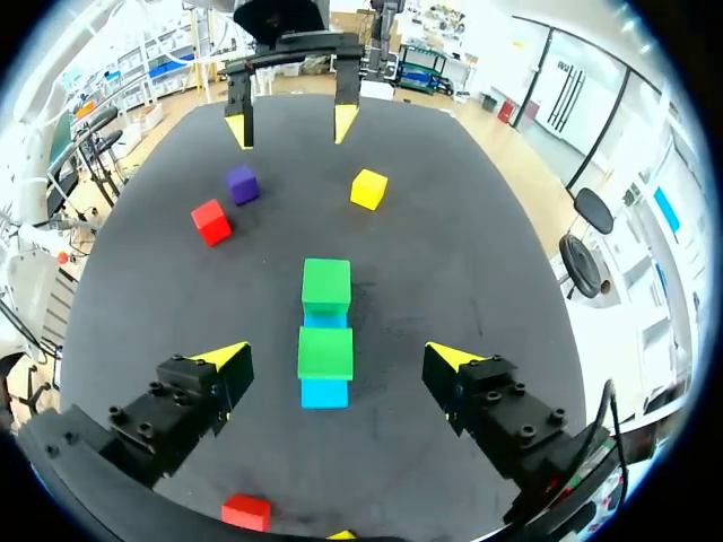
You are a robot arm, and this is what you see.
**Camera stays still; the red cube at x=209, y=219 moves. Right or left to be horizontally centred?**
Right.

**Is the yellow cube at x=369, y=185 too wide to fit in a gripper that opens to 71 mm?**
No.

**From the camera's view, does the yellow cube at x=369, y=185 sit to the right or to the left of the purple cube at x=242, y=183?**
Right.

